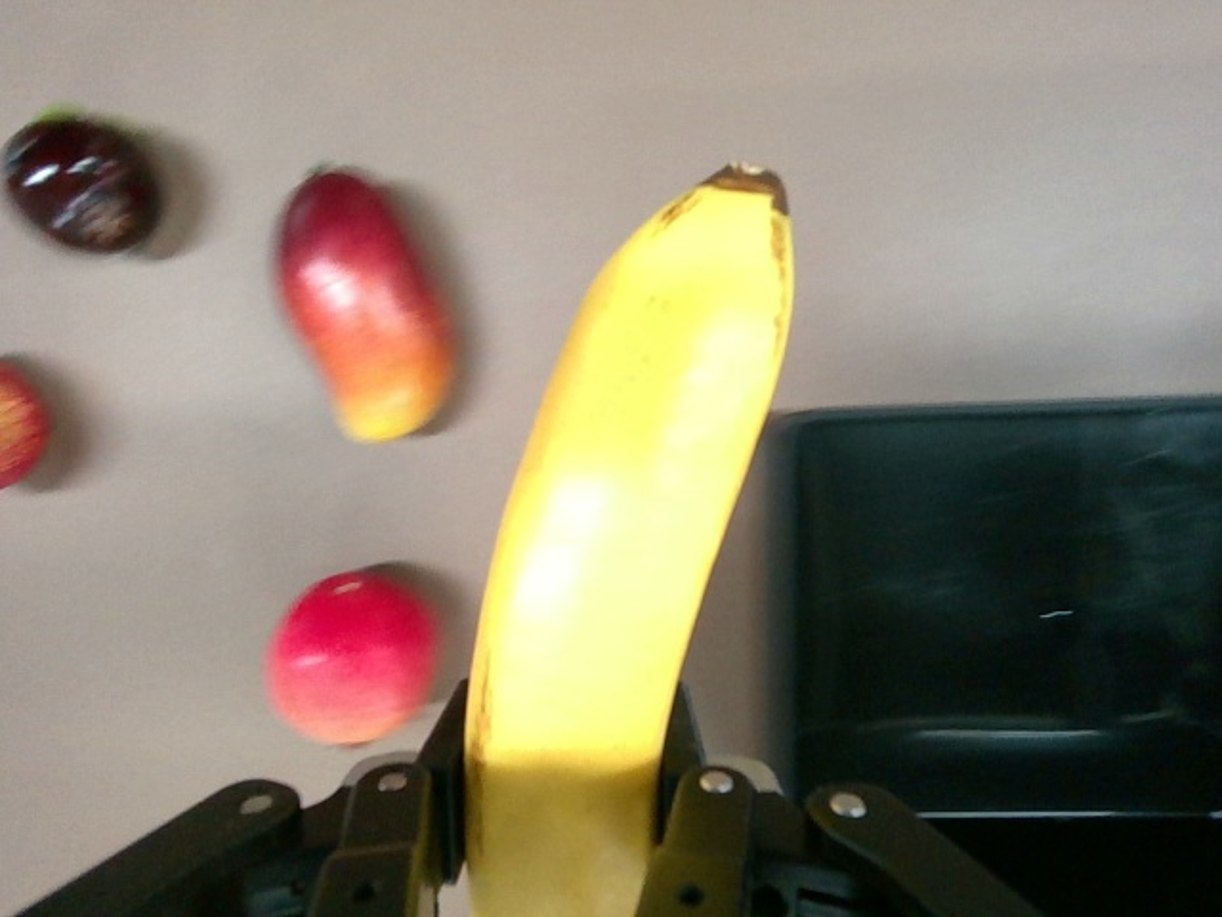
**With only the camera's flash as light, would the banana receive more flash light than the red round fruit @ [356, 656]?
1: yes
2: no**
1: yes

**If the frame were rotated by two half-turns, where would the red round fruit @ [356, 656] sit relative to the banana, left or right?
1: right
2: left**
2: left

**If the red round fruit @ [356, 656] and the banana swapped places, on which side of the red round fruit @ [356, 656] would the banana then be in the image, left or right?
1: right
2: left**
2: left

